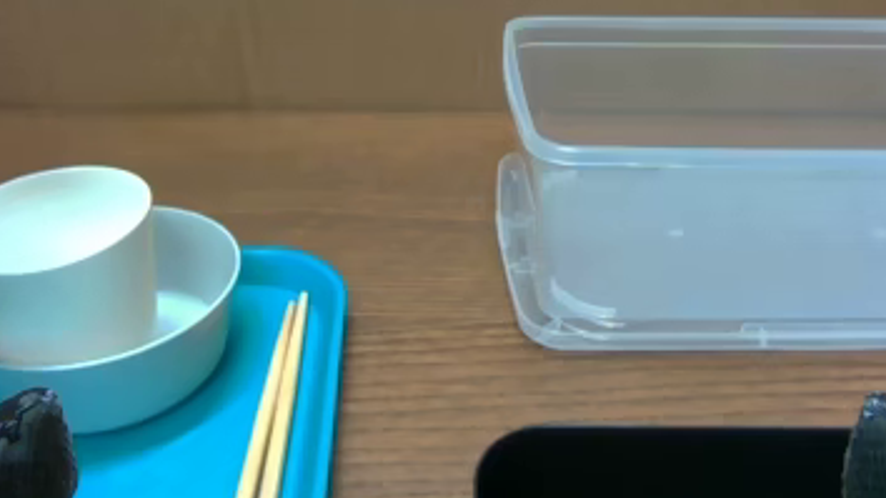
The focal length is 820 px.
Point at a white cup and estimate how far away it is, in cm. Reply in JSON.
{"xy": [48, 238], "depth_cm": 31.6}
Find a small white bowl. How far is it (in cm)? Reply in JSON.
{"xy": [121, 389], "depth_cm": 32.2}
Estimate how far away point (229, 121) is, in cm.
62.4
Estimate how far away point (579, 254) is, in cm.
37.5
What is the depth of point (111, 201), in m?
0.330
